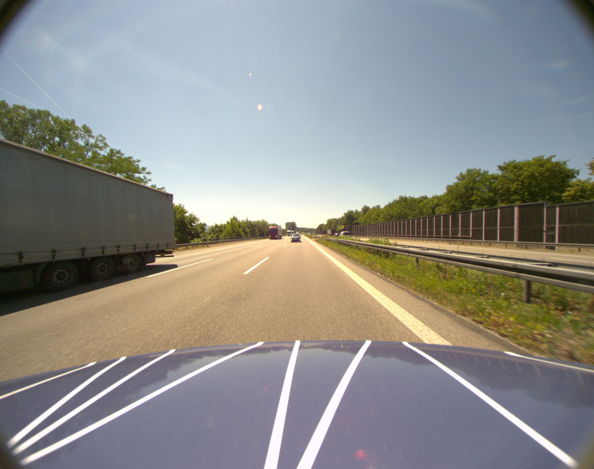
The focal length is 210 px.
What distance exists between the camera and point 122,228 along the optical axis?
8.47 m

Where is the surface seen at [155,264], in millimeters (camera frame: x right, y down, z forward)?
(-7060, 1354, 10348)

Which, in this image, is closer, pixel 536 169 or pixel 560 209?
pixel 560 209

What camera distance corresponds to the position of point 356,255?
1346 centimetres

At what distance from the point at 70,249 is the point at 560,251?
31558mm

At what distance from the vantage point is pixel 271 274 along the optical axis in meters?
8.57

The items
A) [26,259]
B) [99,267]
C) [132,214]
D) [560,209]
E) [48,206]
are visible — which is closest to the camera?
[26,259]

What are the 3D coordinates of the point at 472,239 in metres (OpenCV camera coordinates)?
(22.86, 0.41, 27.40)

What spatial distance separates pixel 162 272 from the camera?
9.96 metres

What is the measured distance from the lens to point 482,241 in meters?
25.8

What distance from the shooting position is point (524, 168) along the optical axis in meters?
26.6

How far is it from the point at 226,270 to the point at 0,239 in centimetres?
634

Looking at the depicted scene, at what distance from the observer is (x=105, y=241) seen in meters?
7.73

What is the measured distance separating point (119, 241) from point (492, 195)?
135 ft

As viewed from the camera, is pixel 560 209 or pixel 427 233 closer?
pixel 560 209

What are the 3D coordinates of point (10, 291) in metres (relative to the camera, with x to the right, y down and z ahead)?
(-7.16, 1.37, 5.20)

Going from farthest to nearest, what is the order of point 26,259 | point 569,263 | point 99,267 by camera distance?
point 569,263 > point 99,267 > point 26,259

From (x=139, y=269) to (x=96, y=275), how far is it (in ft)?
6.19

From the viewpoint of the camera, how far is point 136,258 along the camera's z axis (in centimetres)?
922

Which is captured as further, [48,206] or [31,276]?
[48,206]

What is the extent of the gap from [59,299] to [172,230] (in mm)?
6245

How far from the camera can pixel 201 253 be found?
1980 centimetres

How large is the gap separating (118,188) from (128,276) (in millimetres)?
3737
